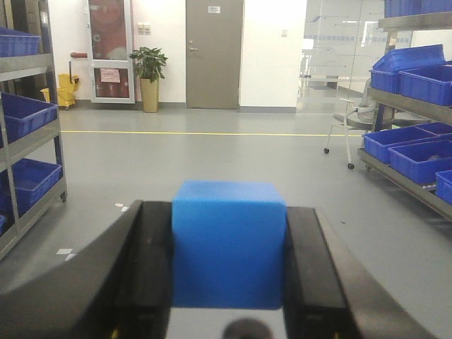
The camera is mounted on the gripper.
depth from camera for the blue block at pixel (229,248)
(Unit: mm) About 100 millimetres from the camera.
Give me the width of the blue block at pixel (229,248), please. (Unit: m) Close to 0.031 metres.
